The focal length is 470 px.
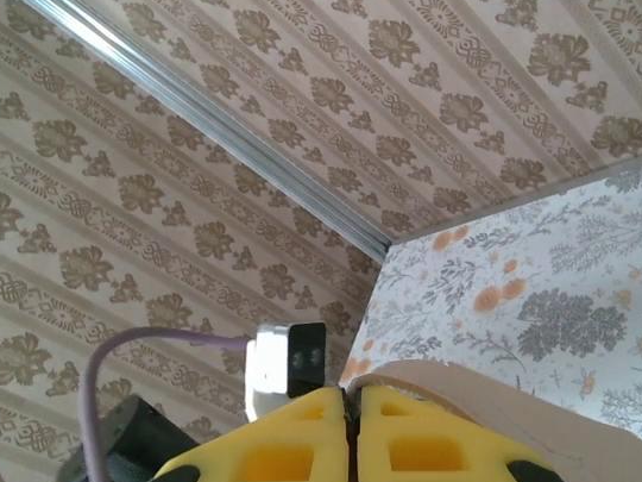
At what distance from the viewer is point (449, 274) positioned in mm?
707

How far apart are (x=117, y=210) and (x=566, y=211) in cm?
64.6

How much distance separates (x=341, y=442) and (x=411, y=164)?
2.332 feet

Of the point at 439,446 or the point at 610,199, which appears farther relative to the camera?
the point at 610,199

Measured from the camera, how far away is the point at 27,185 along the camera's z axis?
67.0 cm

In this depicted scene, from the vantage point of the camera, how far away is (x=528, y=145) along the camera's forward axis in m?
0.618

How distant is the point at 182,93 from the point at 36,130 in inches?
8.92

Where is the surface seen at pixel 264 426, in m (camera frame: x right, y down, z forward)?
(-0.009, 0.029, 0.075)

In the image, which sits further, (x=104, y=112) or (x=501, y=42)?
(x=104, y=112)

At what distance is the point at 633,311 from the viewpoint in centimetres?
43.7

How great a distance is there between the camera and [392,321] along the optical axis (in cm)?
75.6

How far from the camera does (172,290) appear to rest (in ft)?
2.437

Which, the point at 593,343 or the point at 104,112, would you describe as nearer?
the point at 593,343

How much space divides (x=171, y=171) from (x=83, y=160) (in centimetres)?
13.0

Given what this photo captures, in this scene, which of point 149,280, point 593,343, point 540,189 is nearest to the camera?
point 593,343

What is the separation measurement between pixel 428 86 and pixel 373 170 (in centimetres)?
21.6

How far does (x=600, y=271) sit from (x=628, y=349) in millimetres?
98

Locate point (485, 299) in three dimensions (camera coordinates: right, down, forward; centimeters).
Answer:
(22.1, 7.8, 61.3)

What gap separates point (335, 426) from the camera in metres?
0.074

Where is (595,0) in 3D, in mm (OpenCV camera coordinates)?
(271, -238, 436)

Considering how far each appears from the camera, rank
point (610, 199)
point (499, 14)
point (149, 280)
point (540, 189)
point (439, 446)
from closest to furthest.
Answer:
1. point (439, 446)
2. point (499, 14)
3. point (610, 199)
4. point (540, 189)
5. point (149, 280)

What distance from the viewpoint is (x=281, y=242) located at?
2.830 feet

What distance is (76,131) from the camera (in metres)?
0.719
